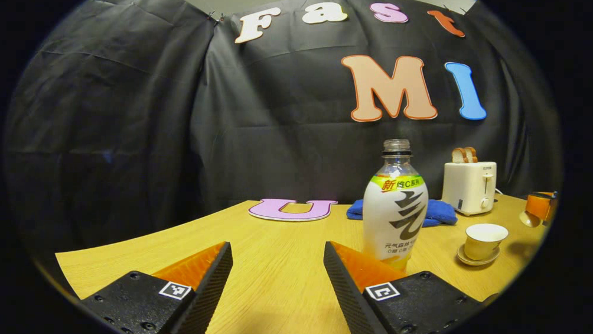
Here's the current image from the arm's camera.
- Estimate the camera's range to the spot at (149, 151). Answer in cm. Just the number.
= 61.9
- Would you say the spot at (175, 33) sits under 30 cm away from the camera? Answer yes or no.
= no
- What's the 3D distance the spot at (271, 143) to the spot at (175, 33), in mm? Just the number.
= 945
